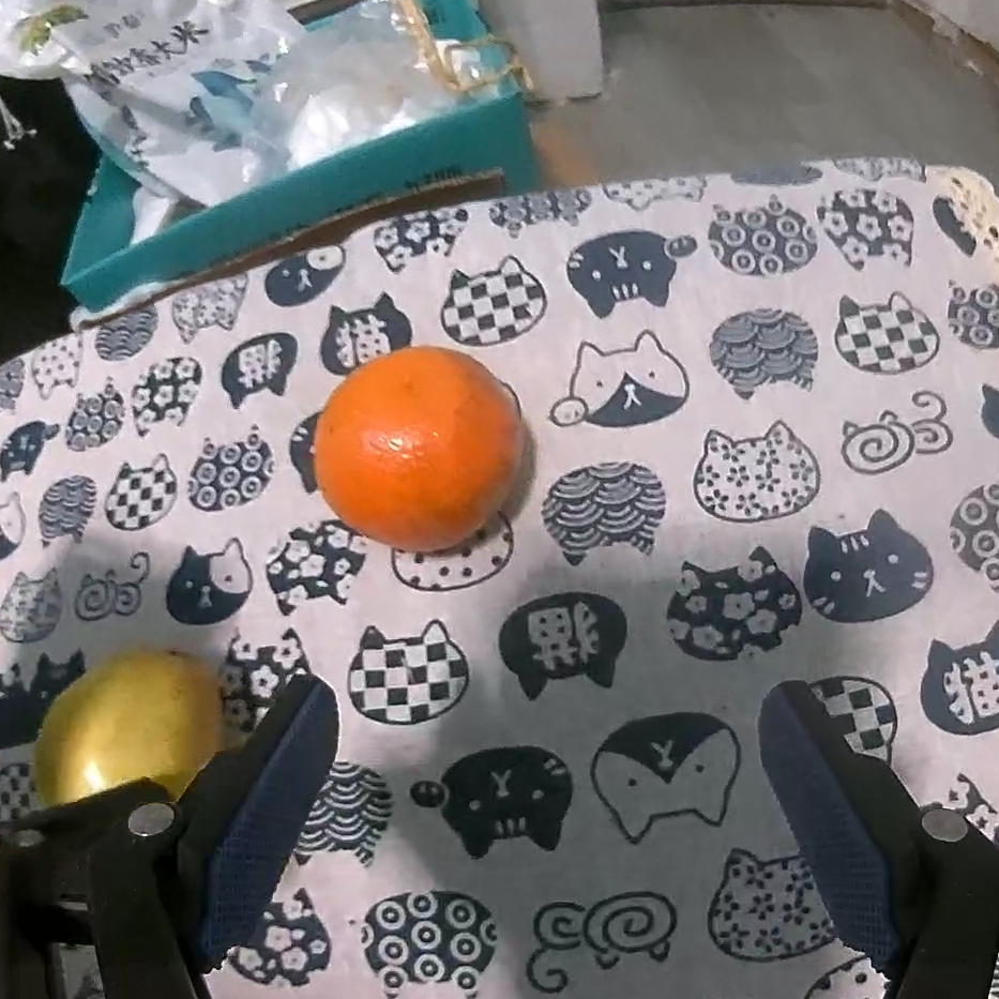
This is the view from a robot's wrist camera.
In reality, the orange at (x=422, y=437) is 6.2 cm wide.
Of the teal box at (x=487, y=137) and the orange at (x=422, y=437), the shallower in depth is the orange.
Going straight from the orange at (x=422, y=437) to the teal box at (x=487, y=137) covers 29.5 cm.
The distance from the camera to the yellow-green round fruit at (x=148, y=712) comes out to 15.7 cm.
